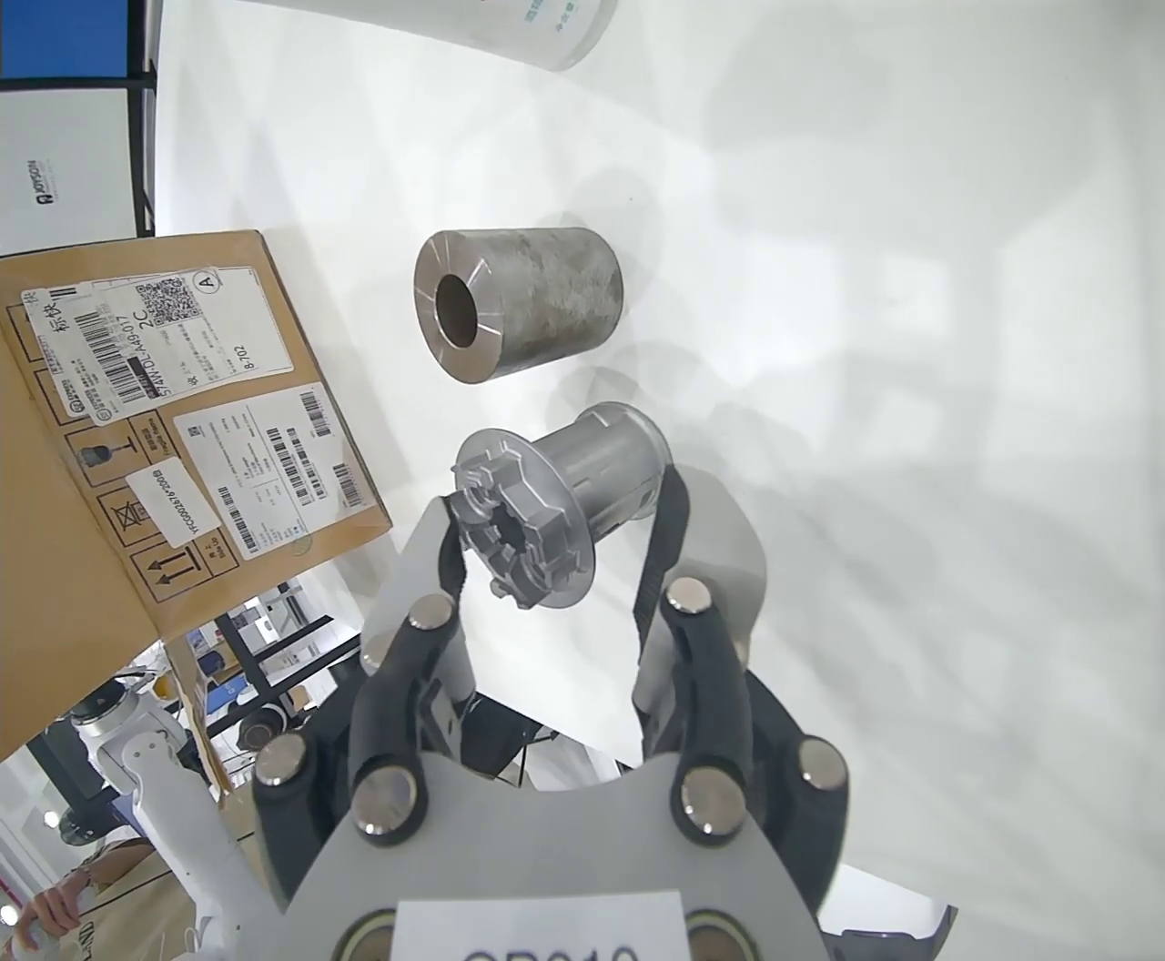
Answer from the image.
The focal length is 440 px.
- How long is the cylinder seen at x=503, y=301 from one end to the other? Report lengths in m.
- 0.060 m.
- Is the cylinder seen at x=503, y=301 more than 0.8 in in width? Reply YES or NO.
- YES.
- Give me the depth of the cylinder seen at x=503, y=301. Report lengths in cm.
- 10.3 cm.
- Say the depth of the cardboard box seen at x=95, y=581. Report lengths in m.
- 0.221 m.
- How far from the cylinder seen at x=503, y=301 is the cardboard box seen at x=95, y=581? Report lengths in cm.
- 28.1 cm.
